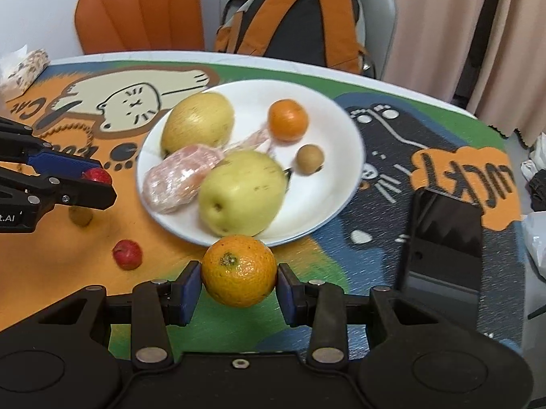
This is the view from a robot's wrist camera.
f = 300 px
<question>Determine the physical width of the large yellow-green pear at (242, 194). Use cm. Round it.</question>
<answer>Roughly 7 centimetres</answer>
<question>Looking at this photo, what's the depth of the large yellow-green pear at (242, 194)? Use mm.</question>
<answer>Roughly 204 millimetres</answer>
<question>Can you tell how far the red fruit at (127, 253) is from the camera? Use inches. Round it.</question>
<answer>Roughly 9 inches</answer>
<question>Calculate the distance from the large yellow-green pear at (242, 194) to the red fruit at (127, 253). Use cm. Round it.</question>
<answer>Roughly 11 centimetres</answer>
